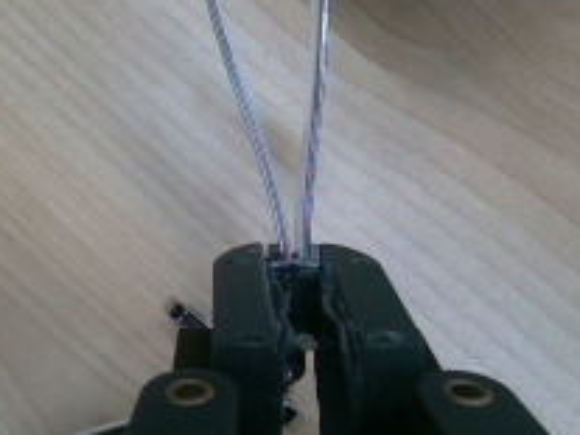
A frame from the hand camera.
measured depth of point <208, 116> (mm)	164
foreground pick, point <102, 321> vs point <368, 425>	point <368, 425>
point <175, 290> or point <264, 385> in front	point <264, 385>
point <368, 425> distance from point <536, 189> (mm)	103
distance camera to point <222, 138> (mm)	163
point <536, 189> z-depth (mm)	161
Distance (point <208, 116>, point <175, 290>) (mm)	48
